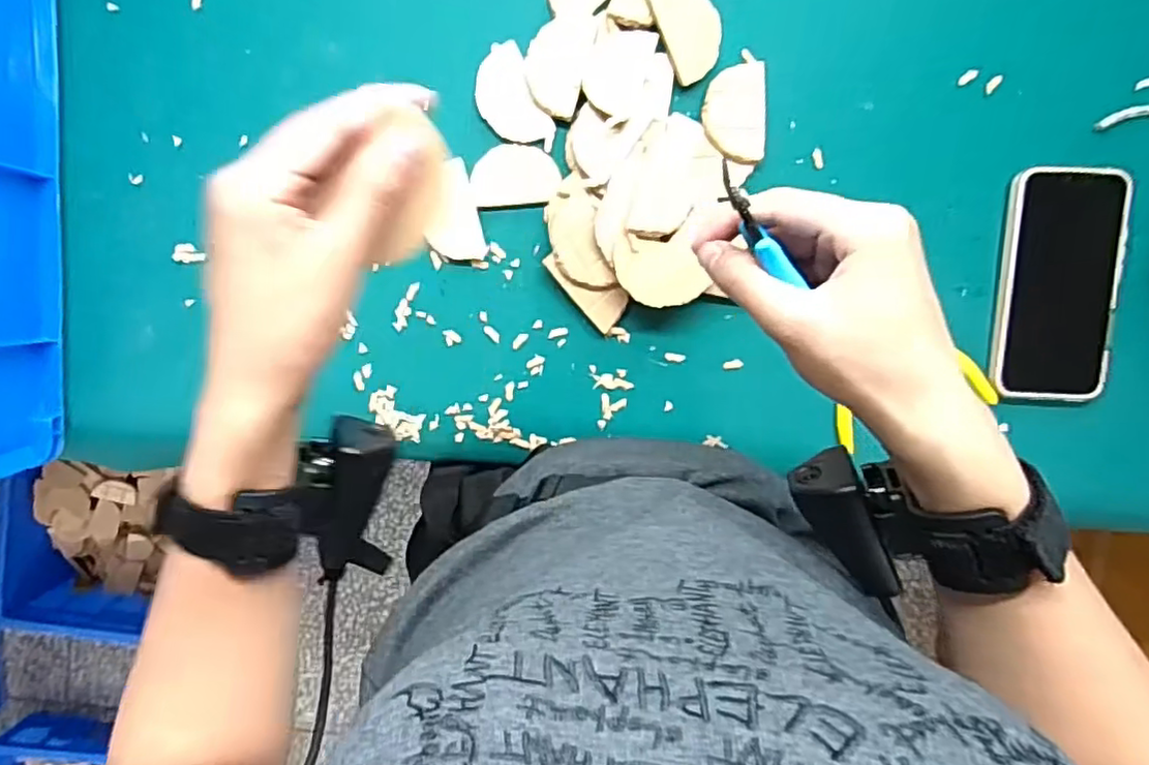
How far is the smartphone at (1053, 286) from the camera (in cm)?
47.0
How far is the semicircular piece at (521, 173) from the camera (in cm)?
47.5
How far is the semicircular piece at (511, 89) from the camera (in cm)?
47.1
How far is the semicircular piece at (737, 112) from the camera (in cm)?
46.7
